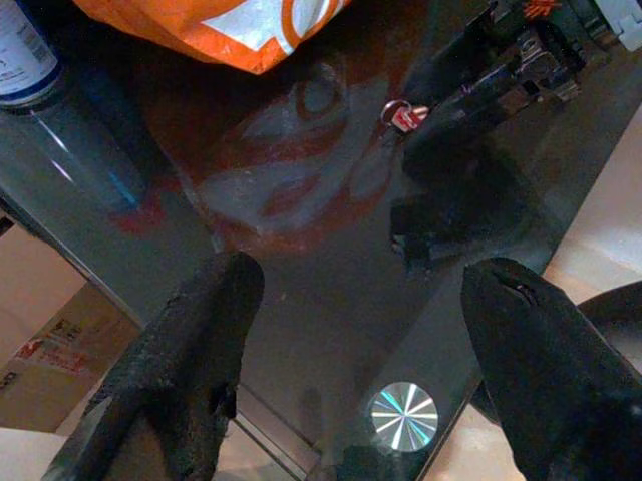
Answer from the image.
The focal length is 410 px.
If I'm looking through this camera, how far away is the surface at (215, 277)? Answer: 3.2 in.
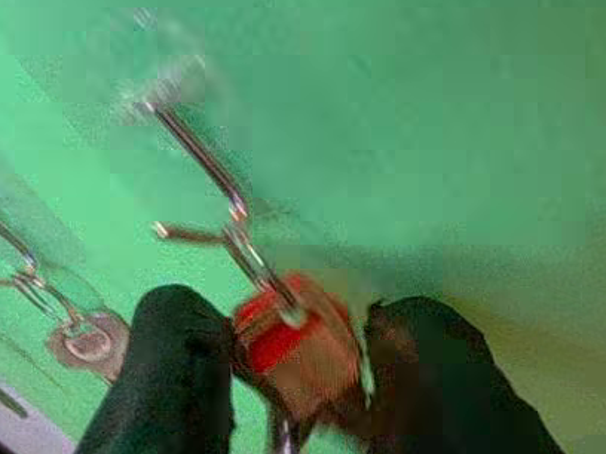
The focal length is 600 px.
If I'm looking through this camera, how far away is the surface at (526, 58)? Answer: 3.1 in.
